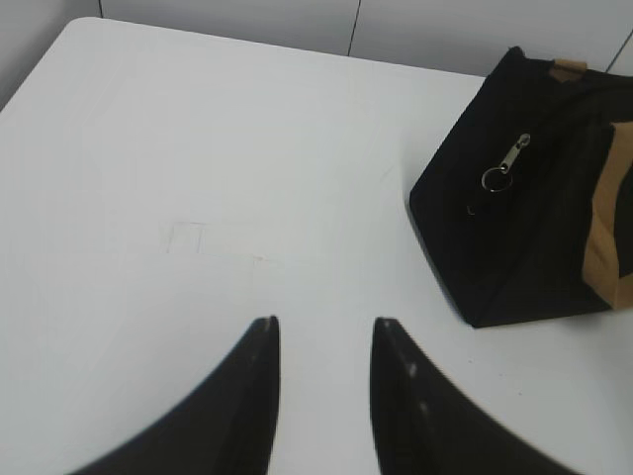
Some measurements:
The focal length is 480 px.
Give me the range from the camera to the bag @ (524, 238). Answer: 0.37m
Looking at the image, how far left or right of the fingertips is the bag @ (524, 238)? Answer: 0.15m right
